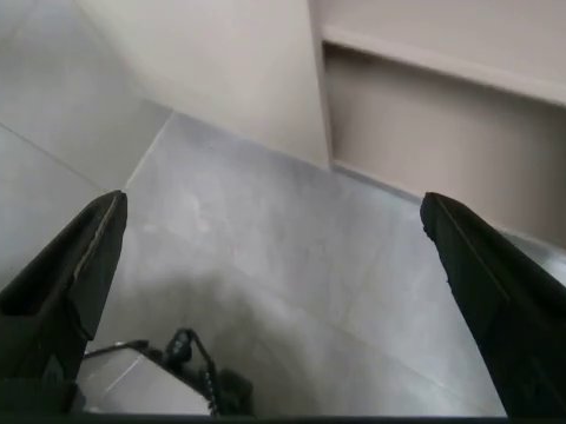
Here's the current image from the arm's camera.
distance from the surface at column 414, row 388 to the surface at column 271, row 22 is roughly 58.1 centimeters
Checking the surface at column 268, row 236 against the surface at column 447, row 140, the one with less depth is the surface at column 447, row 140.
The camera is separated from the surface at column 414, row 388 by 64.3 centimeters.
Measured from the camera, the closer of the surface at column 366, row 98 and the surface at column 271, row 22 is the surface at column 271, row 22.
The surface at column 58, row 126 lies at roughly 64.0 centimeters from the camera.
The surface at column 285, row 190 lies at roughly 79.3 centimeters from the camera.
